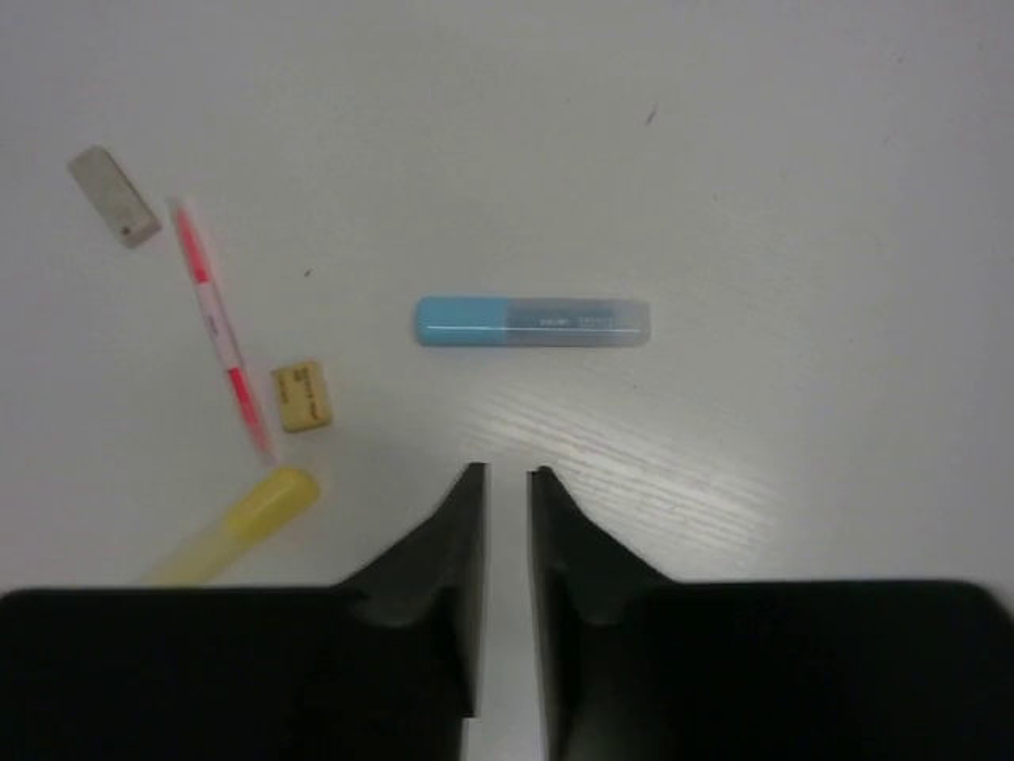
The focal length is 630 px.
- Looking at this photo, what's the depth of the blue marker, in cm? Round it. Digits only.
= 31
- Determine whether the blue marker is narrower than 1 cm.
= No.
